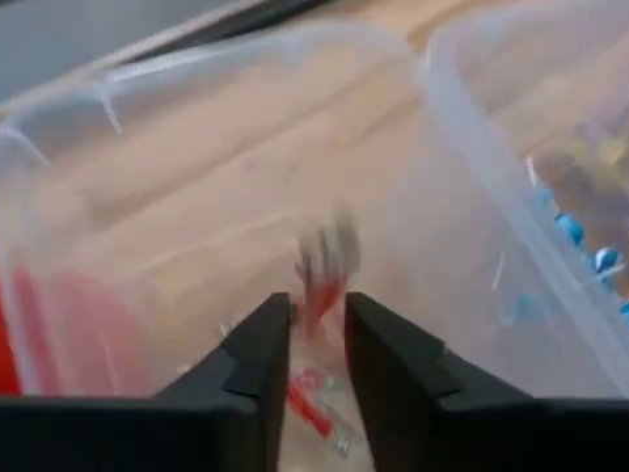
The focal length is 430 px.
Q1. farther from camera: the spot at pixel x=384, y=135 or the spot at pixel x=342, y=445?
A1. spot at pixel x=384, y=135

Q2. Compute the depth of the spot at pixel x=248, y=160 in camera coordinates. Give it in metres. Roughly is fine. Leave out the unit.
A2. 0.34

Q3. What is the true 3D distance from the spot at pixel x=594, y=236 to the spot at pixel x=342, y=445? Give it in metres. Roughly is fine. Leave out the unit.
A3. 0.27

Q4. From where this photo was taken, how far away is the spot at pixel x=136, y=104? Give it in metres. Roughly is fine. Leave out the unit.
A4. 0.34

Q5. Estimate the camera's range to the spot at pixel x=498, y=269. Give it in metres. Roughly is fine. Leave out the unit.
A5. 0.33

Q6. In this picture, how far from the camera is the spot at pixel x=594, y=236? Give it in metres. Roughly is fine. Leave out the unit.
A6. 0.37

Q7. How far off is the spot at pixel x=285, y=112 from whoever took this picture? Give it in metres. Roughly is fine. Leave out the unit.
A7. 0.36

